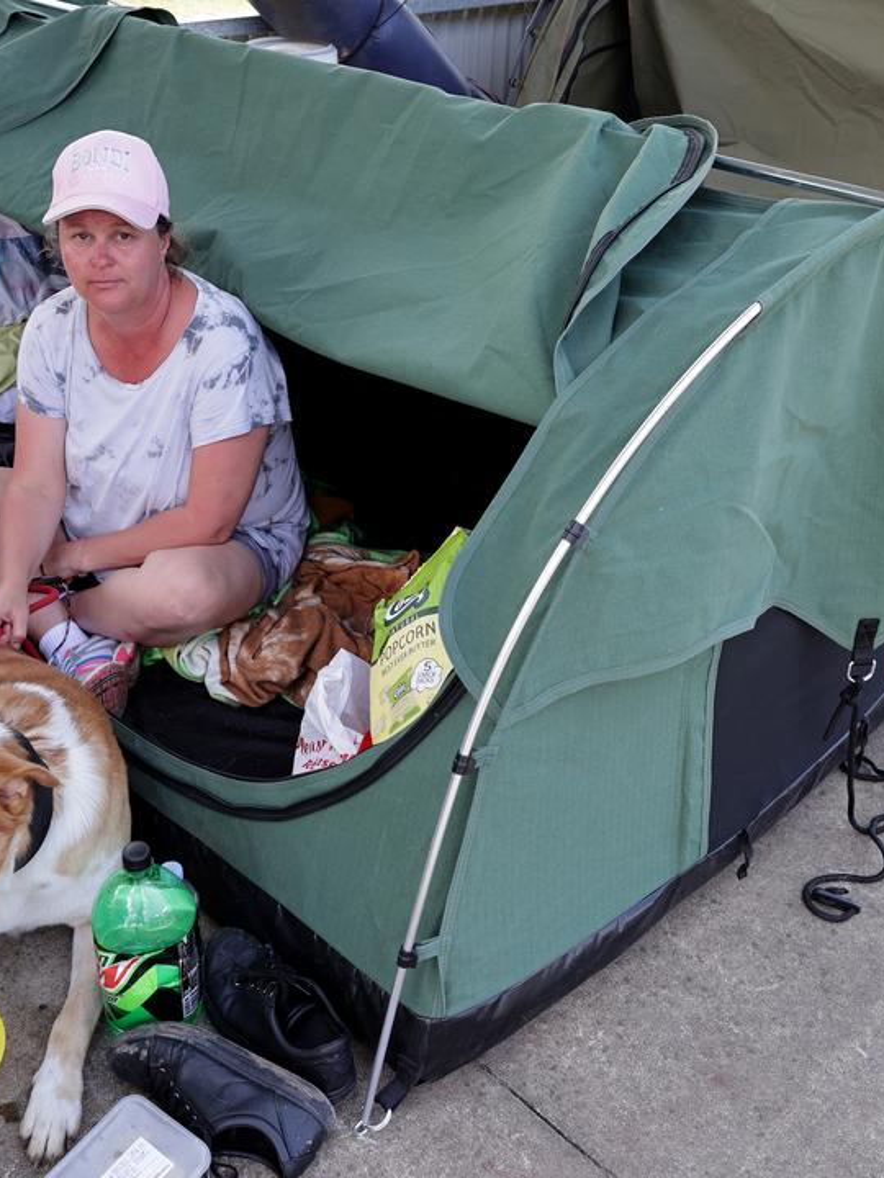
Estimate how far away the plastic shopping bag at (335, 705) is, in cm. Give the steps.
Edges: (342, 649), (319, 770)
Real size parallel to the image plane ~ 23.0 cm
Size in the image = sqrt((342 - 319)**2 + (770 - 649)**2) = 123 px
Focal length ~ 1230 px
Depth = focal length * real size / size in the image = 1230 * 23.0 / 123 = 230.0 cm
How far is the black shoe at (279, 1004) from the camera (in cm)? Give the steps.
Edges: (201, 957), (357, 1075)
Real size parallel to the image plane ~ 32.7 cm
Size in the image = sqrt((357 - 201)**2 + (1075 - 957)**2) = 196 px
Depth = focal length * real size / size in the image = 1230 * 32.7 / 196 = 205.2 cm
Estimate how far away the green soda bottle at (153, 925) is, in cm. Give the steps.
Edges: (136, 841), (158, 1021)
Real size parallel to the image plane ~ 30.3 cm
Size in the image = sqrt((158 - 136)**2 + (1021 - 841)**2) = 181 px
Depth = focal length * real size / size in the image = 1230 * 30.3 / 181 = 205.9 cm
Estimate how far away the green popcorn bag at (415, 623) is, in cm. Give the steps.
Edges: (464, 528), (372, 743)
Real size parallel to the image plane ~ 40.5 cm
Size in the image = sqrt((464 - 372)**2 + (743 - 528)**2) = 234 px
Depth = focal length * real size / size in the image = 1230 * 40.5 / 234 = 212.9 cm
